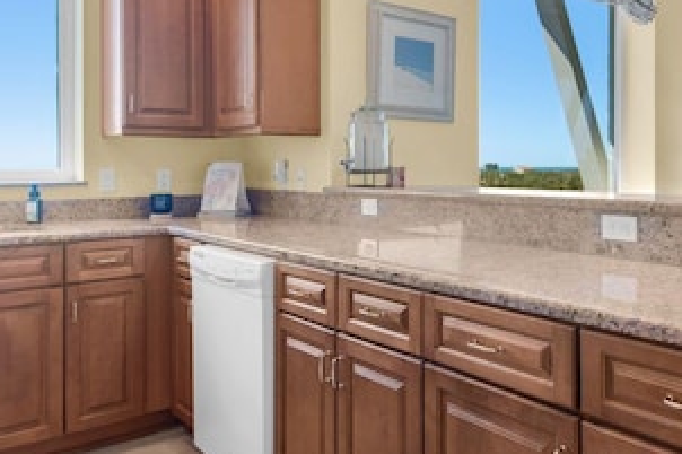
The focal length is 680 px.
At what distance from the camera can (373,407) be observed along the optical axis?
70.8 inches

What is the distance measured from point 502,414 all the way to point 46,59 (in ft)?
9.25

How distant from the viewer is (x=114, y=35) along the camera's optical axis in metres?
3.17

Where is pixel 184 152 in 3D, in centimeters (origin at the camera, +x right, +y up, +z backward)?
(-79, 40, -363)

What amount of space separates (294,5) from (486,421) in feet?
7.00

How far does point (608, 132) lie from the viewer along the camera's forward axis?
448 centimetres

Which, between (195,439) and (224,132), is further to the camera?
(224,132)

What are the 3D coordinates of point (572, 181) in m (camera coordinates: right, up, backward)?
(1.53, 0.30, -4.31)

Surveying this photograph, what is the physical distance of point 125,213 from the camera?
3497mm

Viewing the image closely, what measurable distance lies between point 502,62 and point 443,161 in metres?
1.02

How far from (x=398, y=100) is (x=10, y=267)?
5.65 feet

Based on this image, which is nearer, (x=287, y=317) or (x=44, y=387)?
(x=287, y=317)

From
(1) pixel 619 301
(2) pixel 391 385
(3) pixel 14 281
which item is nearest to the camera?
(1) pixel 619 301

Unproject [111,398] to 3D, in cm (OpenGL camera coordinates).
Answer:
(-89, -67, -295)

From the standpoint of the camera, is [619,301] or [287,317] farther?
[287,317]

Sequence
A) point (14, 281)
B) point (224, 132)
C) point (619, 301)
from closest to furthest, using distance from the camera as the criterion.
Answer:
point (619, 301), point (14, 281), point (224, 132)

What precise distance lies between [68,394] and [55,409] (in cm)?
7

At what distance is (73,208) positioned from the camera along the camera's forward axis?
11.0ft

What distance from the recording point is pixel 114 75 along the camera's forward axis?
3.17 meters

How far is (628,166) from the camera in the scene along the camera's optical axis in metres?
4.43

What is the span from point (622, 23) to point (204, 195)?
9.91 ft

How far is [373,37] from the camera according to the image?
10.2ft

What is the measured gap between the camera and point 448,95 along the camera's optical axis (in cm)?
335
